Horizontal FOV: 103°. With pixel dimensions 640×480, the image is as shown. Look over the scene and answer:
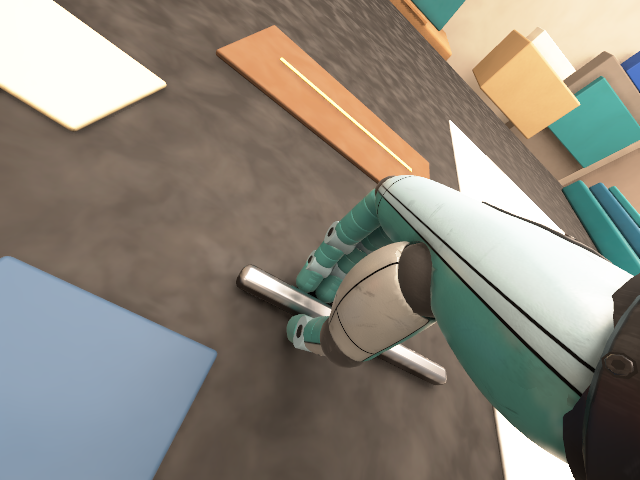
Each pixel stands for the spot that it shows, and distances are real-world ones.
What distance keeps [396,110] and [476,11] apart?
230.5 centimetres

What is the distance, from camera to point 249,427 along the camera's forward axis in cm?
15.4

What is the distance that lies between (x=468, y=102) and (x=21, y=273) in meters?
1.494

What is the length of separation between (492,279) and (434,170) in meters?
0.530

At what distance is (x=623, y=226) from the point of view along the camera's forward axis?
1.225 m

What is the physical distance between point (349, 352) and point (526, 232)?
7.8 centimetres

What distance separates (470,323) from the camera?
6.2 cm

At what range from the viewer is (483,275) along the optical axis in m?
0.063

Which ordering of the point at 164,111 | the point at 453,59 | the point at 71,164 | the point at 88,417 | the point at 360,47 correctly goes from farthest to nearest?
the point at 453,59, the point at 360,47, the point at 164,111, the point at 71,164, the point at 88,417

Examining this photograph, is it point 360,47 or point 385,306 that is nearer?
point 385,306

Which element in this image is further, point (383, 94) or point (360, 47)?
point (360, 47)

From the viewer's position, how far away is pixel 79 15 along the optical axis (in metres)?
0.225

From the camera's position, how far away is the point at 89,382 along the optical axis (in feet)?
0.403

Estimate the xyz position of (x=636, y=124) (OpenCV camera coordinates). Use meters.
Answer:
(2.506, -0.914, 2.000)

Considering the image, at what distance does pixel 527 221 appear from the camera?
0.079 meters

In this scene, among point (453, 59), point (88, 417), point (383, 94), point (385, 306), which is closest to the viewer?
point (385, 306)

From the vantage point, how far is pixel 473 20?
2016 mm

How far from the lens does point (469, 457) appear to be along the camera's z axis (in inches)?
9.25

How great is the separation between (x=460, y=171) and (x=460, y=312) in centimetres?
63.6

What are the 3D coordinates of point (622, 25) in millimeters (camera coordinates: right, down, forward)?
(2196, -1557, 1833)

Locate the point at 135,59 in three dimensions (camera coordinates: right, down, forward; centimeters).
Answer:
(-17.2, -16.9, 23.6)

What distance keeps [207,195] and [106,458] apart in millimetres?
168

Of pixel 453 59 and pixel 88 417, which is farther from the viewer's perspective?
pixel 453 59
